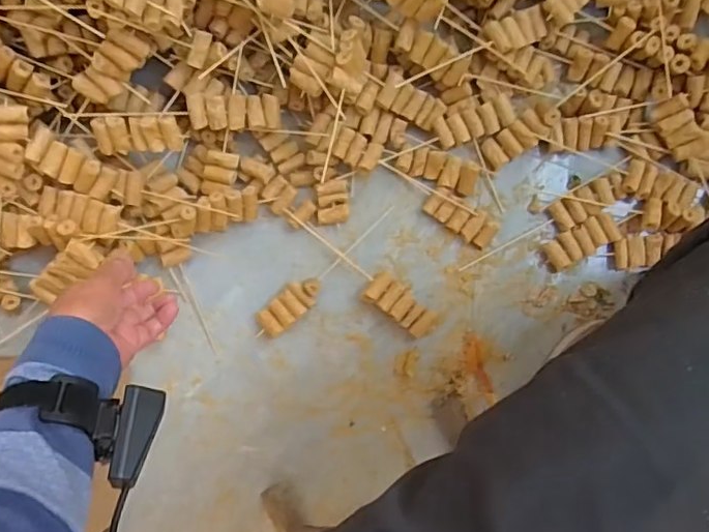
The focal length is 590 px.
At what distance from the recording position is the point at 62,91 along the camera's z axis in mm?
698

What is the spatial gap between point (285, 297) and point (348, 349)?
10.5 centimetres

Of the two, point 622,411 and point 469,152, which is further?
point 469,152

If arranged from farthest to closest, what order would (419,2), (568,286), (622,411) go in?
(568,286)
(419,2)
(622,411)

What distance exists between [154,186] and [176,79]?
4.90 inches

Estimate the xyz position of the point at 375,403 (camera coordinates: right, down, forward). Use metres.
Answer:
(0.026, 0.169, 0.723)

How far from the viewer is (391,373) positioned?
72.4cm

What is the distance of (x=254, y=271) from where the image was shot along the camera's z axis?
0.74 meters

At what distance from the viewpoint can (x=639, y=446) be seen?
297 millimetres

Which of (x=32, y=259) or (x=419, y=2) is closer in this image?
(x=419, y=2)

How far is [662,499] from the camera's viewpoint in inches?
11.27

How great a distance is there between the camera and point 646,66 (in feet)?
2.33

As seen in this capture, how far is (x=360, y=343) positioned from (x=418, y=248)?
0.14 m

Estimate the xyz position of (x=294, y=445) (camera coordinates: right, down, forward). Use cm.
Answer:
(-7.4, 22.2, 72.3)

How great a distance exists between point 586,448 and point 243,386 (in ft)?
1.66

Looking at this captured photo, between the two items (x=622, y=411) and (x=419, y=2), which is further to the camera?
(x=419, y=2)

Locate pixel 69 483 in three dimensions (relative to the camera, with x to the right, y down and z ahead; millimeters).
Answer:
(-176, 135, 365)

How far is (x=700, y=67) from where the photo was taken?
67.7 centimetres

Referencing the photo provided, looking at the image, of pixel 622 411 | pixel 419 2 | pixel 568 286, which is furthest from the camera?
pixel 568 286

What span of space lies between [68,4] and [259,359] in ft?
1.45

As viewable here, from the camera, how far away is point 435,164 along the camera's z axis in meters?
0.72

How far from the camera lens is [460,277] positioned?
72.9cm

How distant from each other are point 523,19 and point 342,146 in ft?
0.84
